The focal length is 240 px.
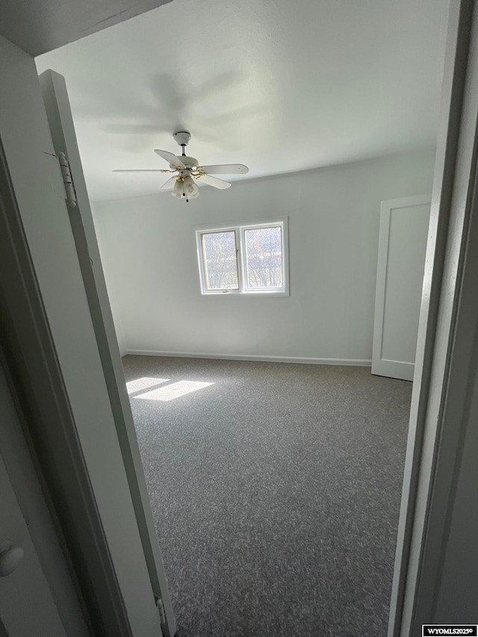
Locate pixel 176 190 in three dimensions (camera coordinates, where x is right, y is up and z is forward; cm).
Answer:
(-55, 112, 209)

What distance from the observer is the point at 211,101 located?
150 centimetres

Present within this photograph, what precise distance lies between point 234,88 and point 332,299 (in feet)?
7.73

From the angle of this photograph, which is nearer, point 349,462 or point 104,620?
point 104,620

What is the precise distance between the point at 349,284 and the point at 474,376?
272cm

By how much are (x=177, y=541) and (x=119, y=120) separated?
2643mm

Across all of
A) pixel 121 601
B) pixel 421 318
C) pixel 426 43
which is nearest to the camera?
pixel 421 318

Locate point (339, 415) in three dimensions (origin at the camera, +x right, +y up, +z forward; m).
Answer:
(0.95, -0.92, 2.25)

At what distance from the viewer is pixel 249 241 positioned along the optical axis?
327 cm

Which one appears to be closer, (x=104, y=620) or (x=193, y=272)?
(x=104, y=620)

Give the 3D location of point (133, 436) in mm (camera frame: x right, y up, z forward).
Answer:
(-353, -394, 795)

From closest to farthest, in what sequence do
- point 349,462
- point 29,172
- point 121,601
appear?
point 29,172 < point 121,601 < point 349,462

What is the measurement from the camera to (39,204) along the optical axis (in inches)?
20.2

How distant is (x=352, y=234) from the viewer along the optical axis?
2.82m

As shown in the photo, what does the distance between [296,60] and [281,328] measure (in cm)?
260

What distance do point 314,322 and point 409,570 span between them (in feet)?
8.73

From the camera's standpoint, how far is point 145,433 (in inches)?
86.7

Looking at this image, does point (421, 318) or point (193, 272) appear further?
point (193, 272)

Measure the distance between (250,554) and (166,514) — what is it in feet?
1.85

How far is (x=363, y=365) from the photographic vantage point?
3.14m

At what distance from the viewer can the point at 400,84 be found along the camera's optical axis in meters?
1.42

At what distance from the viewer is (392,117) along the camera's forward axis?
5.87 feet

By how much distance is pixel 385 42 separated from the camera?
1158 mm
